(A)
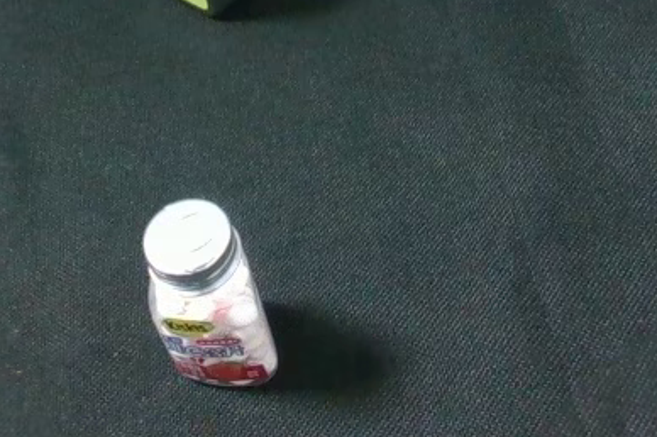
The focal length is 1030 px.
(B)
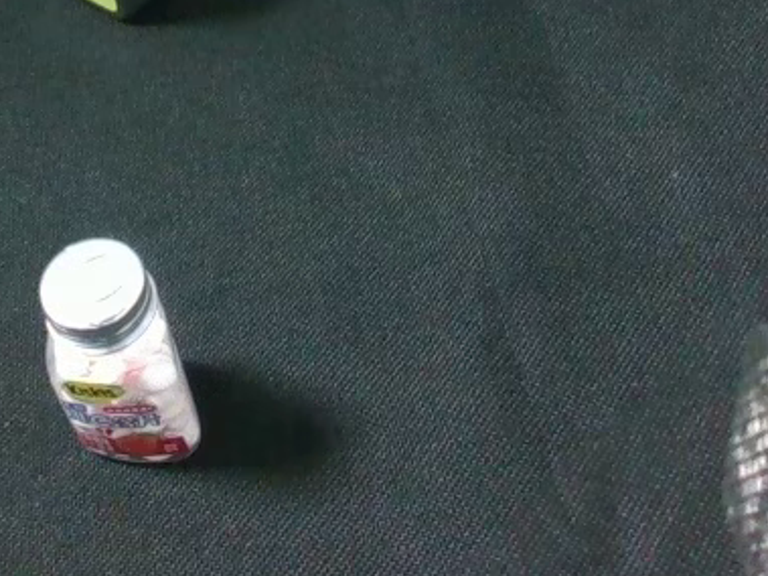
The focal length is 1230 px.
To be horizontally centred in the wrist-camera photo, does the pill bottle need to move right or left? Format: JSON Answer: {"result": "right"}
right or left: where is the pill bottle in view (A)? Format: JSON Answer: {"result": "left"}
